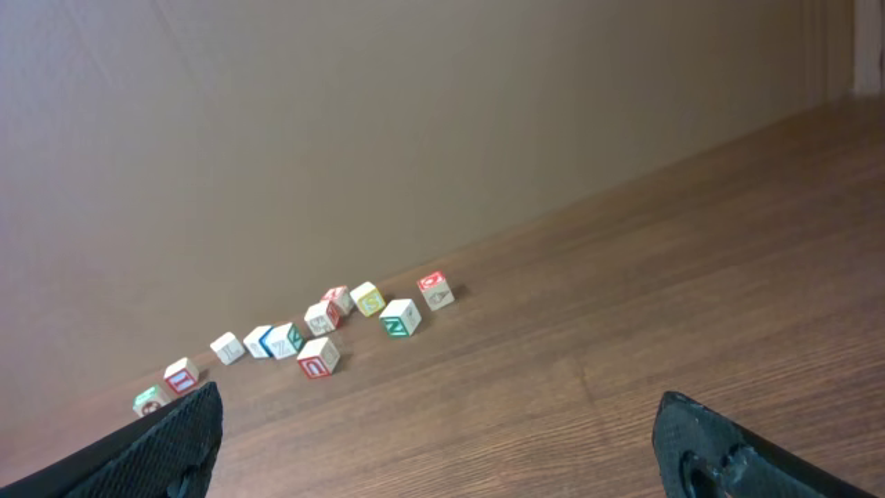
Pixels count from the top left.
### would the pale baseball-marked cube at (401,317) be more than 0.021 metres across
(A) Yes
(B) No
A

### How far off is the baseball cube at (432,284) from the pale baseball-marked cube at (401,317)?
(A) 0.03 metres
(B) 0.02 metres
(C) 0.01 metres
(D) 0.05 metres
D

